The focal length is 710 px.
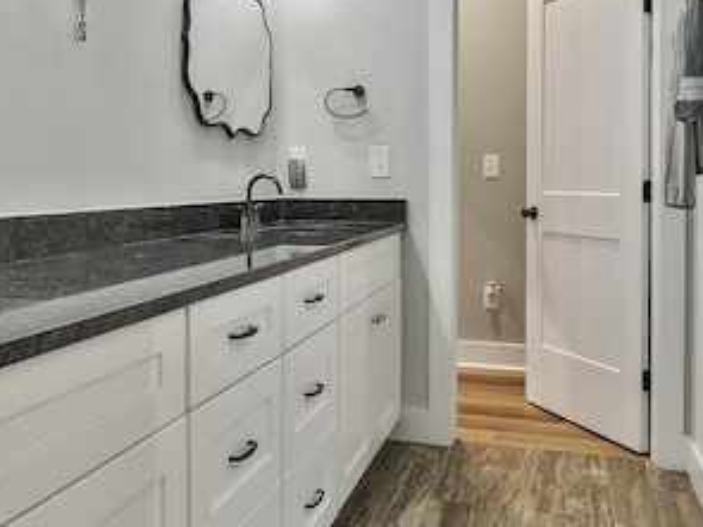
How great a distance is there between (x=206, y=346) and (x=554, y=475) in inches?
71.4

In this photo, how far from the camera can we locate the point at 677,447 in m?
2.74

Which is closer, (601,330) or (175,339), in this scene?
(175,339)

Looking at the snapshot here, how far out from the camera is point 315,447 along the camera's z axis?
6.31 feet

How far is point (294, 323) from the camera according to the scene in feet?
5.72

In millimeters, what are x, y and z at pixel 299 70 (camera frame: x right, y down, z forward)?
(-227, -829, 2947)

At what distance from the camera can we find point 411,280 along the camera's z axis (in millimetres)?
2923

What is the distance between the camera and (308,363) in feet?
6.07

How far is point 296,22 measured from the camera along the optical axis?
2.92m

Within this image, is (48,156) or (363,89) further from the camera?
(363,89)

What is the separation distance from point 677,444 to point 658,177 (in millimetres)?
985

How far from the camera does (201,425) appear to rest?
1.30 metres

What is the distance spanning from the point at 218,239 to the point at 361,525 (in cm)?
98

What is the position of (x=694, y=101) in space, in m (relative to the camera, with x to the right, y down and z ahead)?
(1.00, -0.48, 2.06)

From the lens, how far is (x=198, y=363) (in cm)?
128

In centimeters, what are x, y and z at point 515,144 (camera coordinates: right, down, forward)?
(90, -66, 387)

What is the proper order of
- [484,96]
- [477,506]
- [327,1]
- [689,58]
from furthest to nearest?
[484,96] → [327,1] → [477,506] → [689,58]

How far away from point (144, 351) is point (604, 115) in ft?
7.85

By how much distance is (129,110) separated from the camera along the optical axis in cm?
198

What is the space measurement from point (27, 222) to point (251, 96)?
4.17ft

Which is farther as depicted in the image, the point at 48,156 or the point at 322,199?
the point at 322,199

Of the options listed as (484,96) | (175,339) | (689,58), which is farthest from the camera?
(484,96)

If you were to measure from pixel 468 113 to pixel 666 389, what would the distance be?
1838 mm
